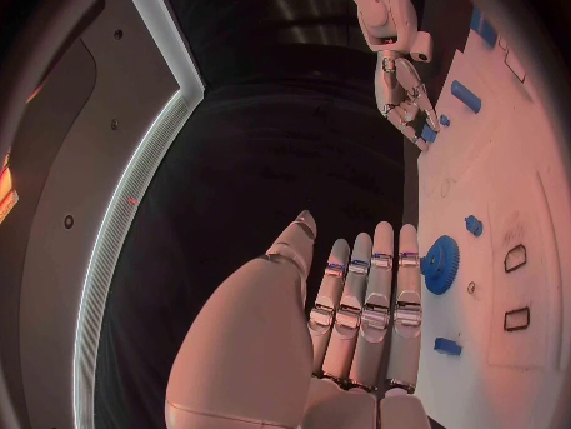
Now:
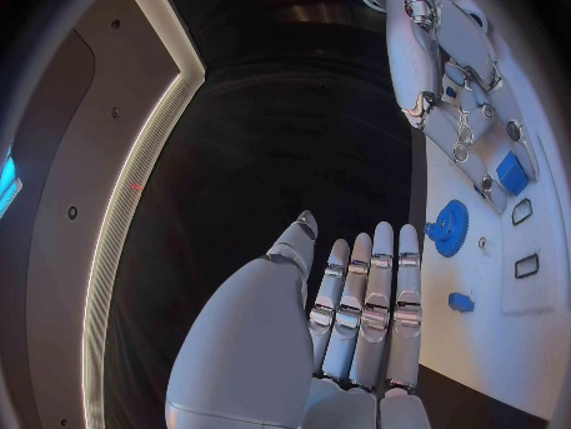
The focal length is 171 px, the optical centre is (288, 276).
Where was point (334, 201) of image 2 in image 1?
[326, 226]
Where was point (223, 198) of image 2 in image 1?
[217, 218]
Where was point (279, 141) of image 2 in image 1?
[273, 163]
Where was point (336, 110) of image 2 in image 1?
[331, 133]
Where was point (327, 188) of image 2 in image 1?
[320, 212]
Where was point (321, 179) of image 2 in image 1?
[314, 203]
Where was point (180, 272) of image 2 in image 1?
[173, 289]
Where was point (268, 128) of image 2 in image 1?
[263, 149]
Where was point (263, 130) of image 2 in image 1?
[258, 151]
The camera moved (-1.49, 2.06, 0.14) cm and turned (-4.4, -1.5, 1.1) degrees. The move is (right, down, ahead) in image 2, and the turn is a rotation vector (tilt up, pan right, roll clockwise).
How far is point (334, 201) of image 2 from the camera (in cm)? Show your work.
In image 1: (326, 226)
Lens distortion: too large to triangulate
Depth by eye ≈ 57.9 cm
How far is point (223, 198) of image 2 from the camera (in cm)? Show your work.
In image 1: (217, 218)
Lens distortion: too large to triangulate
Depth by eye ≈ 69.9 cm
